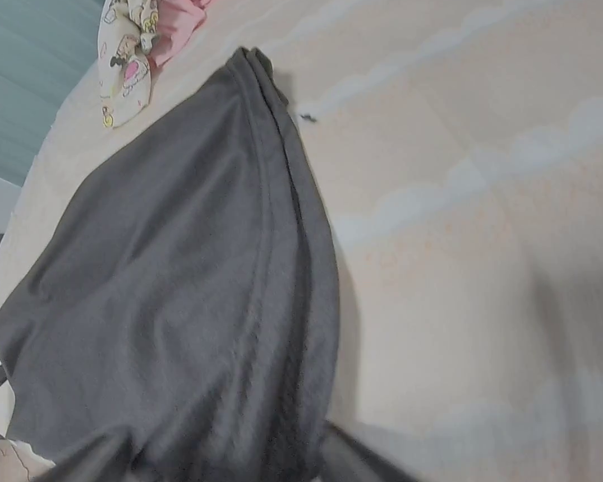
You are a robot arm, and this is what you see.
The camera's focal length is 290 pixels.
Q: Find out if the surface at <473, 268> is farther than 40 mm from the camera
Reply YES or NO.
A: YES
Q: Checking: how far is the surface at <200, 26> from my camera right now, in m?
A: 0.314 m
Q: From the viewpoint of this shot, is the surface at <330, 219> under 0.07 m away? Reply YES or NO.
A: NO
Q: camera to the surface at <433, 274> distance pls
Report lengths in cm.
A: 9.4 cm
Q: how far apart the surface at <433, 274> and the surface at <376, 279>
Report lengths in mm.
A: 19 mm
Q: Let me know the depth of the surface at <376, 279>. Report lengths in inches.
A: 4.0 in
